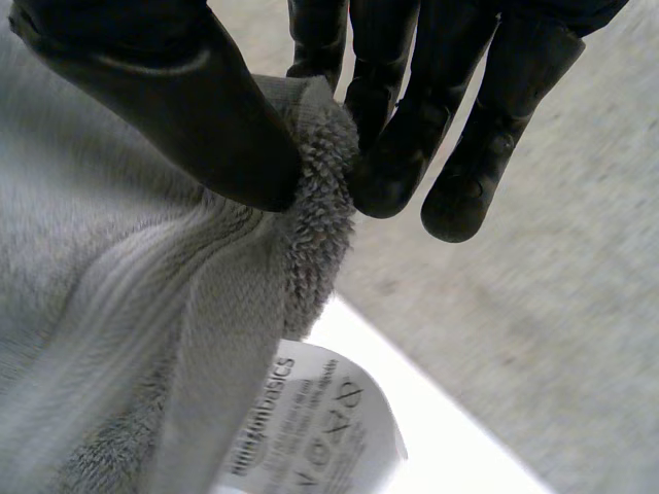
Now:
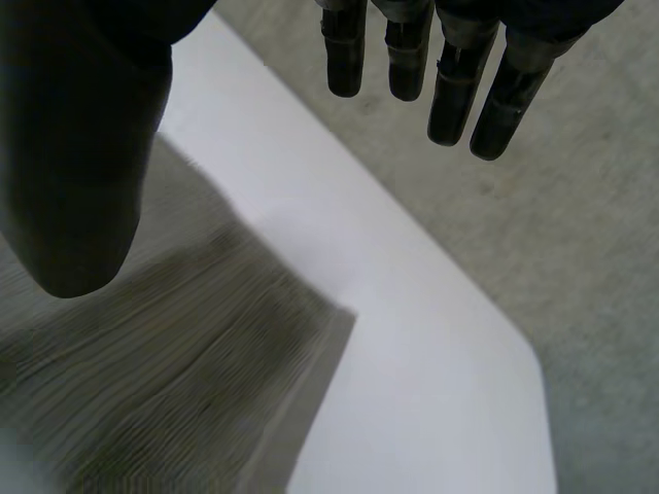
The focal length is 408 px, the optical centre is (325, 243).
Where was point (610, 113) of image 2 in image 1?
[612, 290]
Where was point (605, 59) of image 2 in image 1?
[593, 244]
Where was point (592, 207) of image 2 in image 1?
[621, 379]
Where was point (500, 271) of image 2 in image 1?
[541, 446]
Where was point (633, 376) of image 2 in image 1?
out of view
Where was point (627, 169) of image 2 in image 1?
[646, 341]
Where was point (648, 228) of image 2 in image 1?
out of view
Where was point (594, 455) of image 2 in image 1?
out of view
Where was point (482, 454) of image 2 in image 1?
out of view
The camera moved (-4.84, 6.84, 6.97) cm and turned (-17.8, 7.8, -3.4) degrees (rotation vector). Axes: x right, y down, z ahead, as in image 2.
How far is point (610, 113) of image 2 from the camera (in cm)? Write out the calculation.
Match in image 1: (612, 290)
Lens distortion: small
Corrected for the turn = (612, 290) rotated by (17.8, -7.8, 3.4) degrees = (538, 178)
Shift in x = 538 − 610 = -72 px
Pixels from centre = 538 − 325 = 213 px
Depth = (focal length × move right − pixels from centre × move ahead) ÷ shift = (408 × (-4.84) − 213 × 6.97) ÷ (-72) = (-1974.72 − 1484.61) ÷ (-72) = -3459.33 ÷ (-72) = 48.0 cm
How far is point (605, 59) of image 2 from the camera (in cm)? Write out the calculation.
Match in image 1: (593, 244)
Lens distortion: small
Corrected for the turn = (593, 244) rotated by (17.8, -7.8, 3.4) degrees = (532, 132)
Shift in x = 532 − 605 = -73 px
Pixels from centre = 532 − 325 = 207 px
Depth = (focal length × move right − pixels from centre × move ahead) ÷ shift = (408 × (-4.84) − 207 × 6.97) ÷ (-73) = (-1974.72 − 1442.79) ÷ (-73) = -3417.51 ÷ (-73) = 46.8 cm
